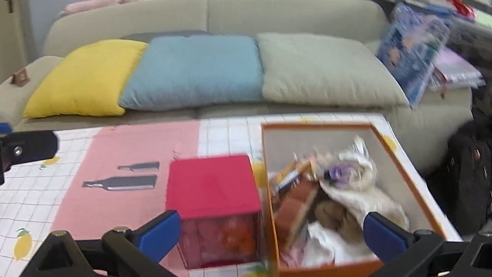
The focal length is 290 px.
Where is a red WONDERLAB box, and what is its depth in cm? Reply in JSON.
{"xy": [213, 194], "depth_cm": 35.0}
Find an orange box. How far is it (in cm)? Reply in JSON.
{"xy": [282, 139], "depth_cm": 51.7}
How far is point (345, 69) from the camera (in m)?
0.80
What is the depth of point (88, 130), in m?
0.67
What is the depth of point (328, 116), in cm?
76.2
